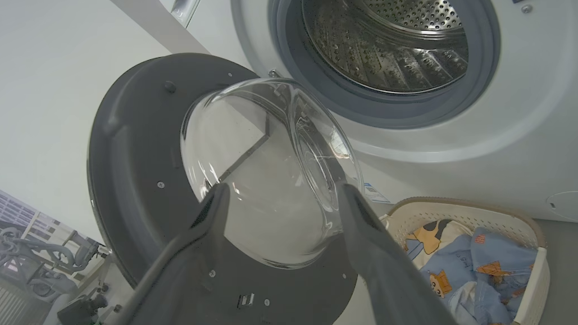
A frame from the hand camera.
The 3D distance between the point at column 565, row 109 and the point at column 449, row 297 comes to 343 mm.
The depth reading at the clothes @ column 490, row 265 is 457 mm.
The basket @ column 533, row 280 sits 361 mm from the camera.
